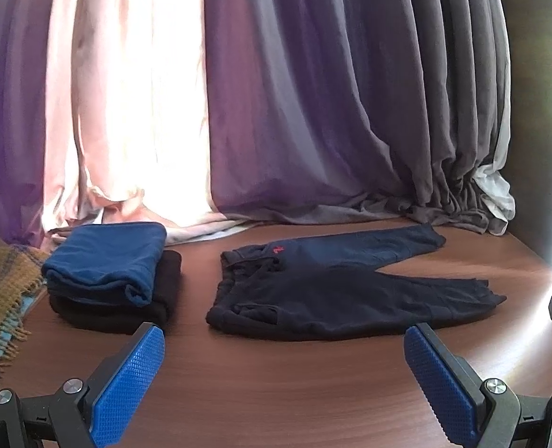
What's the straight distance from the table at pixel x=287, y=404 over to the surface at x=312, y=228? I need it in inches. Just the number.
18.7
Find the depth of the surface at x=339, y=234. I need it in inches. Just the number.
26.4
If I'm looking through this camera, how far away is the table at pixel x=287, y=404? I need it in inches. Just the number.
11.8
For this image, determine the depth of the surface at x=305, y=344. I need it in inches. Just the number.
15.2
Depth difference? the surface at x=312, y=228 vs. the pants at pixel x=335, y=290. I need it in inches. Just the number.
9.6
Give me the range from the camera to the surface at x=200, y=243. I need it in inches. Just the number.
27.3
